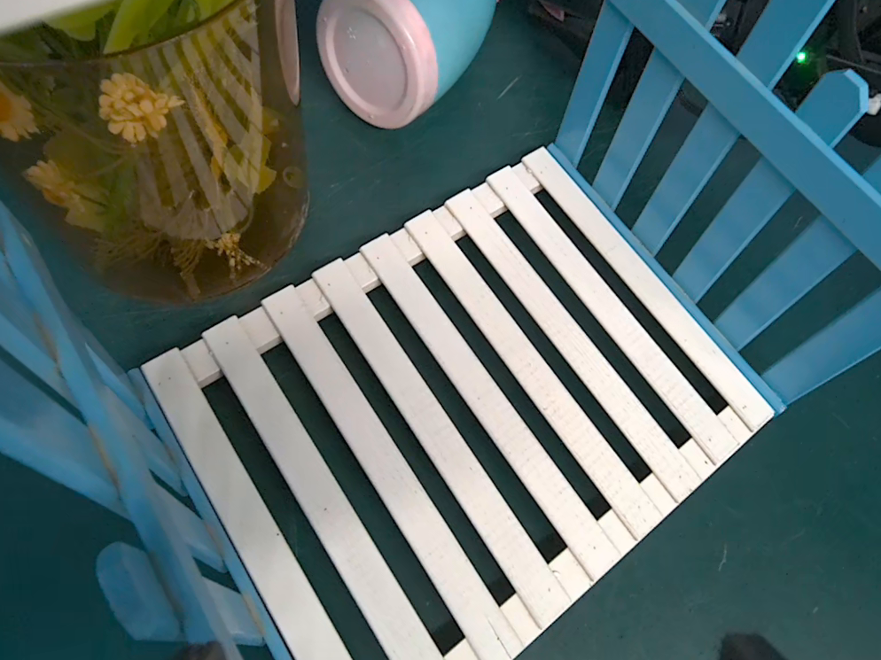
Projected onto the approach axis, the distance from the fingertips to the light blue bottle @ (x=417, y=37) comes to 11.7 inches.
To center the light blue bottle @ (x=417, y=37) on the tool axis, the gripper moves 1.3 inches to the left and 2.1 inches up.
